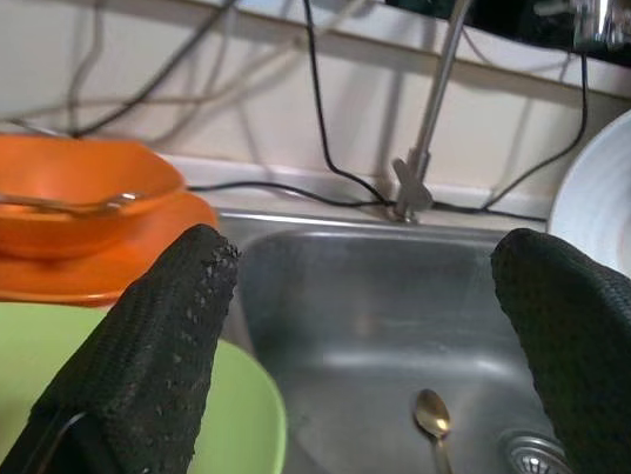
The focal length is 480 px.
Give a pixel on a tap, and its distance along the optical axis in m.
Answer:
(436, 105), 0.527 m

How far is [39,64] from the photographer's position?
0.457m

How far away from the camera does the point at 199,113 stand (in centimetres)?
51.9

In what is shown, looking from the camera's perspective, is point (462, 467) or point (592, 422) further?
point (462, 467)

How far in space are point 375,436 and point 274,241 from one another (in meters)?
0.228

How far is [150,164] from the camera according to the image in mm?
418

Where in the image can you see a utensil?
[41, 201]

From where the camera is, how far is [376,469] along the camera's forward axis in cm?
45.7

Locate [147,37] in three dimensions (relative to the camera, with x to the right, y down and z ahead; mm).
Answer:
(-169, -201, 470)

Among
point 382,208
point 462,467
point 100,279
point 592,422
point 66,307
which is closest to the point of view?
point 592,422

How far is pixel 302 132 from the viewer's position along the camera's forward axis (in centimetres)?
56.5

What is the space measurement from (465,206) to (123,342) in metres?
0.641

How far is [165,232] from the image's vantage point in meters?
0.403

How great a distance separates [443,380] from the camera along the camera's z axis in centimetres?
60.0

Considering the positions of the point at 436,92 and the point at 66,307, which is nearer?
the point at 66,307

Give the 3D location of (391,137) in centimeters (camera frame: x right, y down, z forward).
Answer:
(9.8, -12.8, 59.8)

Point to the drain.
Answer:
(535, 458)

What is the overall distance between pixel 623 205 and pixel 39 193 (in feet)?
1.388

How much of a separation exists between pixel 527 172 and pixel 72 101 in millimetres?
566

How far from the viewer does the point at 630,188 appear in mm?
244
